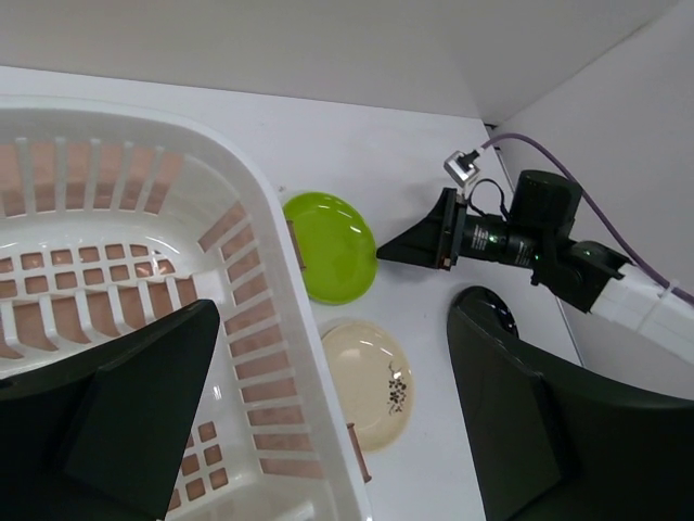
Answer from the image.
Prompt: I wonder which is closer to the gripper fingertips, the lime green plate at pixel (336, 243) or the dish rack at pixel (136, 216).
Response: dish rack

